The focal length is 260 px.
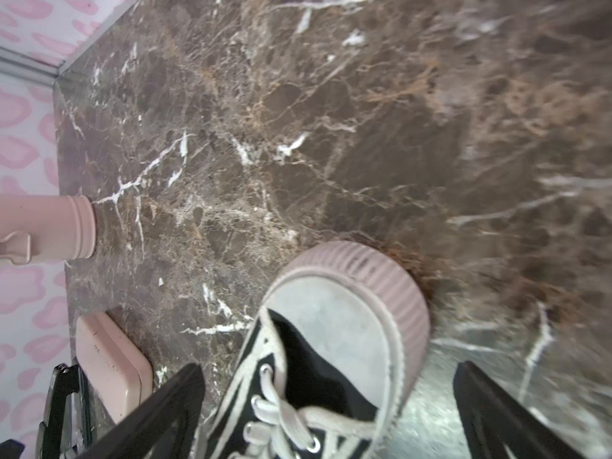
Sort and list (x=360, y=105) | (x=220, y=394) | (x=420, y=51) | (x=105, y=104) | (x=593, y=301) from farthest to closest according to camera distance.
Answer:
(x=105, y=104)
(x=220, y=394)
(x=360, y=105)
(x=420, y=51)
(x=593, y=301)

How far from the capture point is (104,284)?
1.338ft

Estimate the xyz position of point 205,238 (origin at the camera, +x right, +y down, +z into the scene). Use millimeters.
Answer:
(-90, 8, 244)

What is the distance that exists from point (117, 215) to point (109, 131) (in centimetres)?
10.4

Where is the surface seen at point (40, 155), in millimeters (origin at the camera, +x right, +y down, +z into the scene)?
(-517, -137, 556)

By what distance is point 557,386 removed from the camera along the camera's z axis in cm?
9.7

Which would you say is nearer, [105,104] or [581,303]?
[581,303]

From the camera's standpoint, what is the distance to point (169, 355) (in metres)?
0.299

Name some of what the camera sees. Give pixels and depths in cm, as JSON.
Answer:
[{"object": "toe cap", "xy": [332, 318], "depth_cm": 11.5}]

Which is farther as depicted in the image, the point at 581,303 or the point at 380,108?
the point at 380,108

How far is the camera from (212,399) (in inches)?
9.95

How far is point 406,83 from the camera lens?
0.128 metres

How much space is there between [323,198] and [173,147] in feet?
0.612

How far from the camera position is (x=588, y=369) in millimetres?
91

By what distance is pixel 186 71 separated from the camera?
0.249m

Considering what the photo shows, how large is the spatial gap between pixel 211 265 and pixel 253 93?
0.141 m

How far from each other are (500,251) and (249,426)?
0.151 metres

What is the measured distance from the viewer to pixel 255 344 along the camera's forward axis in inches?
5.84
